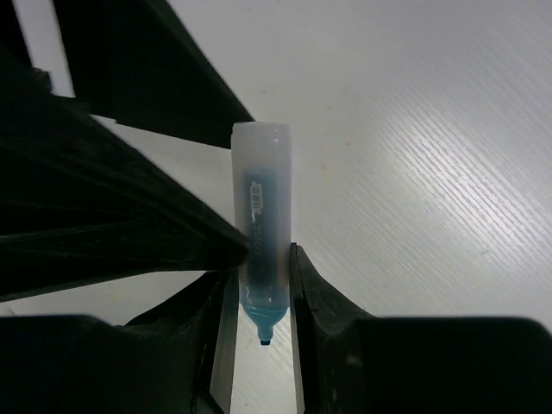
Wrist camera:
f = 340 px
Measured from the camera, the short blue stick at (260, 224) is 0.129 m away.
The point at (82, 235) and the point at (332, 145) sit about 0.167 m from each other.
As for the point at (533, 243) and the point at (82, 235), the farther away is the point at (533, 243).
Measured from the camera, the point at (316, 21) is 0.218 m away.
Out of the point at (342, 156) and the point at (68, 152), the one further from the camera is the point at (342, 156).
